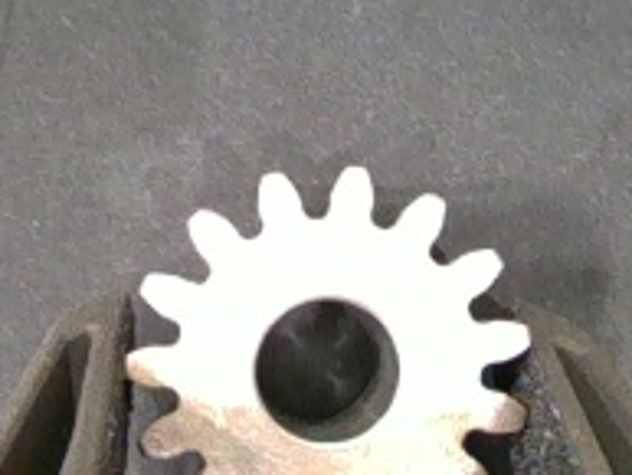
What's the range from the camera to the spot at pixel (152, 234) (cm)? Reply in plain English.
The z-distance from the camera to the spot at pixel (152, 234) is 13.5 cm.
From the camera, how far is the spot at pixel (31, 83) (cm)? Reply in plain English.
The spot at pixel (31, 83) lies at roughly 13.6 cm from the camera.
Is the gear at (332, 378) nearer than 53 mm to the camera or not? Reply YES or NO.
NO
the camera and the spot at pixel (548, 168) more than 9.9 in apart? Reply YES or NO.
NO
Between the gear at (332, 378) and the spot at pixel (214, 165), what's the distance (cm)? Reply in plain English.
The vector from the gear at (332, 378) to the spot at pixel (214, 165) has a length of 3.1 cm.
